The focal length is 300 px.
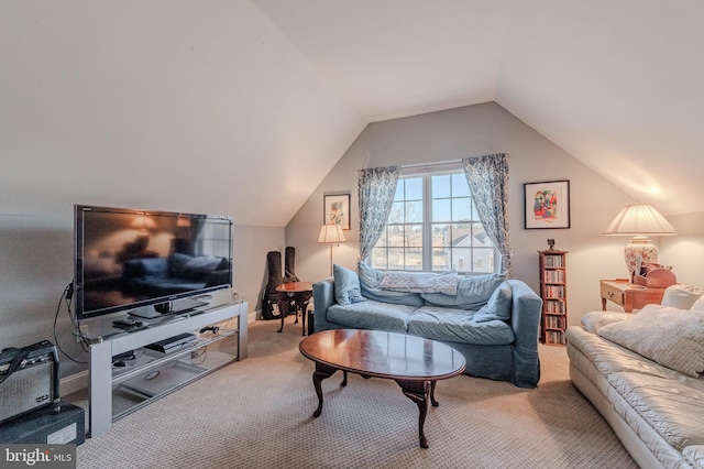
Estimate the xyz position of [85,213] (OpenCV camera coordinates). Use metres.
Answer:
(-1.74, -0.14, 1.96)

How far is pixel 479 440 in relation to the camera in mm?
1773

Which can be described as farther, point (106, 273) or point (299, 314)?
point (299, 314)

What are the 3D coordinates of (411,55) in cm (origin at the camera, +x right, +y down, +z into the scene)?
(54, -161, 270)

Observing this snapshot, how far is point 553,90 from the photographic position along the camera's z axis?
2.58 m

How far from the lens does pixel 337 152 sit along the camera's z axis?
4.40 metres

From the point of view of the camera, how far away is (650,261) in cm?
288

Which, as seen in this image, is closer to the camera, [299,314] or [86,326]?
[86,326]

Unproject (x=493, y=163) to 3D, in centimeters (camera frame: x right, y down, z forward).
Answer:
(174, -87, 369)

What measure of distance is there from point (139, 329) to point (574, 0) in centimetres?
343

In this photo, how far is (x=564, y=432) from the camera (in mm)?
1846

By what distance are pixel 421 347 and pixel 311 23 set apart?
252 cm

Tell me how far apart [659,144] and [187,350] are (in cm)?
396

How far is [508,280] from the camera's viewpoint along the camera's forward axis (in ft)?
11.2

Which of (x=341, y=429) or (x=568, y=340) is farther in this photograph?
(x=568, y=340)

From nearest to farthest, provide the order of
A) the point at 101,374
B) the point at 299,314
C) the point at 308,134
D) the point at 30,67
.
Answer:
1. the point at 30,67
2. the point at 101,374
3. the point at 308,134
4. the point at 299,314

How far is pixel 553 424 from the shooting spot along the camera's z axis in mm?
1923

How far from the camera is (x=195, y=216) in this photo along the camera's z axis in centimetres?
274

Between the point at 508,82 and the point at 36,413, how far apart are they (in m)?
4.44

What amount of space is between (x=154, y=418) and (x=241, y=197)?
2.37 m

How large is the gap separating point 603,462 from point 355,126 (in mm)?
4005

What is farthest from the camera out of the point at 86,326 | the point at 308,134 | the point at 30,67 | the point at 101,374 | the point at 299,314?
the point at 299,314

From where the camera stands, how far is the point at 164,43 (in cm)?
190
